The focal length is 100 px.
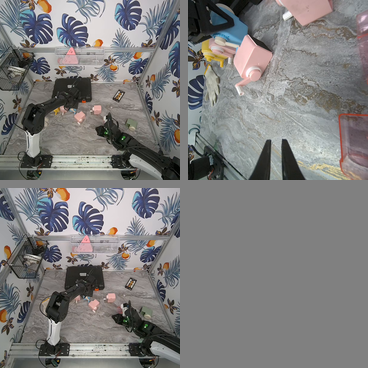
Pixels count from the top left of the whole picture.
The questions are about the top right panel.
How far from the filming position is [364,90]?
0.125m

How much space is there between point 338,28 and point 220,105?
437mm

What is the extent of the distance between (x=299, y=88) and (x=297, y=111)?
3.9 centimetres

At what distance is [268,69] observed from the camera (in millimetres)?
241

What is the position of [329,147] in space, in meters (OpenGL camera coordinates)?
(0.073, -0.076, -0.146)

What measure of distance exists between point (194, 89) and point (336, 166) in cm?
76.0

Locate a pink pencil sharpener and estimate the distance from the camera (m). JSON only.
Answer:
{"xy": [252, 59], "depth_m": 0.214}

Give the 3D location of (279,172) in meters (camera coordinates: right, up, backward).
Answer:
(0.004, -0.149, -0.197)

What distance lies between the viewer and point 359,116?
0.127 m

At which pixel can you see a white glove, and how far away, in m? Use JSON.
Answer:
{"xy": [212, 84], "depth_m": 0.479}

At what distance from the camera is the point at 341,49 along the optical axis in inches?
5.67

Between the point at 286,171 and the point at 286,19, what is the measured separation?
244 mm

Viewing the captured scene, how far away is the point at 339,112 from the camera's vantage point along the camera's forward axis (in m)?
0.141

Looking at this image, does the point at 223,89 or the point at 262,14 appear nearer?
the point at 262,14

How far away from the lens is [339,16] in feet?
0.487

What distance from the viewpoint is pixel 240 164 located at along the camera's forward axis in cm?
28.6

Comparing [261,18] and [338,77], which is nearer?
[338,77]

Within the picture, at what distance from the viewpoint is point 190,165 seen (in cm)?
33.4
